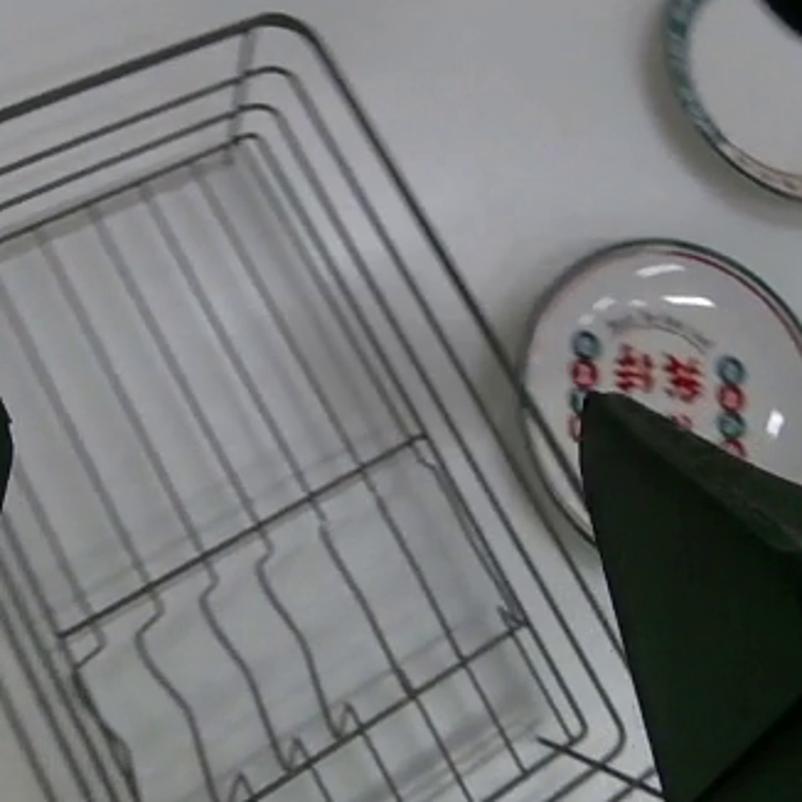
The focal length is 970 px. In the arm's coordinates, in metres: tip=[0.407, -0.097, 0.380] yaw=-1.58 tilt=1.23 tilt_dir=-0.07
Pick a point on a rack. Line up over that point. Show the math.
Rack: pixel (293, 638)
Where the gripper would land: (184, 573)
Gap right in the picture ~ 0.056 m
Gap up in the picture ~ -0.031 m
Picture right, in the arm's axes = (cos(yaw), sin(yaw)) = (cos(-1.58), sin(-1.58)) = (-0.009, -1.000)
Picture up, in the arm's axes = (-sin(yaw), cos(yaw)) = (1.000, -0.009)
Move = gap right * picture right + gap up * picture up = 0.056 * (-0.009, -1.000) + (-0.031) * (1.000, -0.009) = (-0.032, -0.056) m
Target = tip + move = (0.407, -0.097) + (-0.032, -0.056) = (0.375, -0.153) m
Length of the move = sqrt((-0.032)**2 + (-0.056)**2) = 0.064 m
Lined up to begin with (within 0.02 m)? 0.064 >= 0.02, so no
